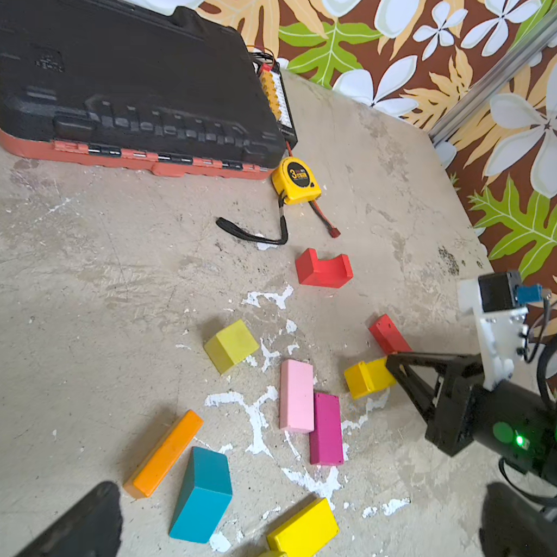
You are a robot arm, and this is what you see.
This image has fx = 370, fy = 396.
1. If a grayscale depth render shows close things white and distant things black, which would be whiter, the orange bar seen at [153, 470] or the pink bar seen at [298, 373]?
1: the pink bar
2: the orange bar
2
2. If the orange bar seen at [153, 470] were moved to exactly where the pink bar seen at [298, 373] is, would it look smaller in the photo?
1: yes
2: no
1
3. The orange bar seen at [153, 470] sits toward which compass direction, east or west, if this photo was taken with the camera level and looking south?
1: west
2: east
2
4. Suppose the teal block seen at [204, 500] is centered in the frame; which way should the camera turn to center the pink bar seen at [298, 373] instead, right or left?
1: right
2: left
1
5. From the camera's perspective, should a hand pushing the teal block seen at [204, 500] sideways away from the gripper start on its left or right side?
1: right
2: left
1
